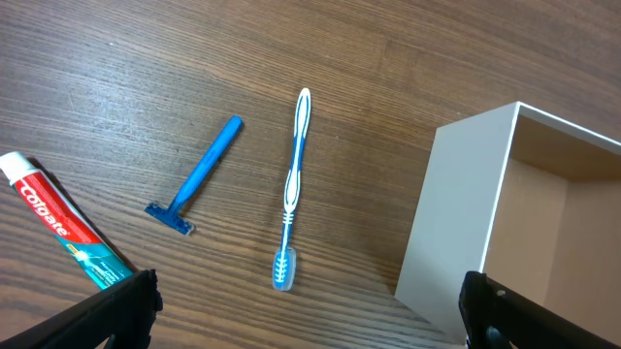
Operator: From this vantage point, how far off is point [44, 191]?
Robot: 0.24 m, roughly.
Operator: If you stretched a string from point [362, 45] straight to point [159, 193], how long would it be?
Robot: Somewhere around 0.24 m.
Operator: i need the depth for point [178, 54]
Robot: Maybe 0.29 m.
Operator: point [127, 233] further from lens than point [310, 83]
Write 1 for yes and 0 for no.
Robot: 0
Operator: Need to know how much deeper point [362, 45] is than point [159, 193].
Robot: About 0.05 m further away.
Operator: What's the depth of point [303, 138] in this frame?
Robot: 0.30 m.
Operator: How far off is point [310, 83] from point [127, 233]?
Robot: Roughly 0.21 m.
